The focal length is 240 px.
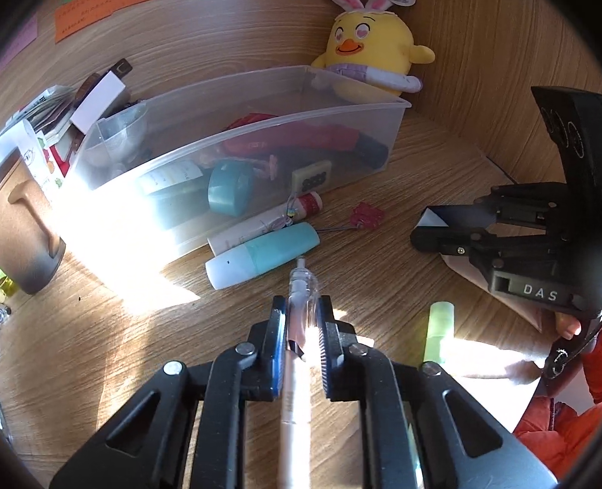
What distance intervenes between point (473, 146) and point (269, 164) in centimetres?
34.7

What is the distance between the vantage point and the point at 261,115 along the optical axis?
221 millimetres

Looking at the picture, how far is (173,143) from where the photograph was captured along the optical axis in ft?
0.720

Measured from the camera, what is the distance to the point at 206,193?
0.408ft

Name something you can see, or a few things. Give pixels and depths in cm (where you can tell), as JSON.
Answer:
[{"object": "brown mug", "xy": [24, 234]}, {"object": "white tube", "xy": [264, 226], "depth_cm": 15.2}, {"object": "teal bottle", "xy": [264, 255], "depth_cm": 13.9}, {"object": "clear plastic bin", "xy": [241, 121]}, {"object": "green tube", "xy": [439, 334], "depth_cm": 10.6}]

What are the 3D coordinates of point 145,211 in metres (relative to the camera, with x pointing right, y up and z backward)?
(-0.083, 0.017, -0.106)

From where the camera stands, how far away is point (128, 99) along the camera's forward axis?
21.1 centimetres

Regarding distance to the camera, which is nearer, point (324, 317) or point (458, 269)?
point (324, 317)

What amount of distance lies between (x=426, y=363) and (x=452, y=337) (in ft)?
0.180

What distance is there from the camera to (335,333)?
9.0 centimetres

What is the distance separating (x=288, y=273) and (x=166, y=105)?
20.8cm

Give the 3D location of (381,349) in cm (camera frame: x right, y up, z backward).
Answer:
(4.4, -5.7, -11.6)

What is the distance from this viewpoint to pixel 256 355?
0.077 meters

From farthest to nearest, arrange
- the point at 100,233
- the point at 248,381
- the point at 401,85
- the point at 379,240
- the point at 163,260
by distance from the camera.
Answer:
1. the point at 401,85
2. the point at 379,240
3. the point at 163,260
4. the point at 100,233
5. the point at 248,381

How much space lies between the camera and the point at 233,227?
0.149 meters

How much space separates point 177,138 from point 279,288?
205mm

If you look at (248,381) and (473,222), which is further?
(473,222)

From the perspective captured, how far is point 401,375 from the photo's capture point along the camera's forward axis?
0.068 meters
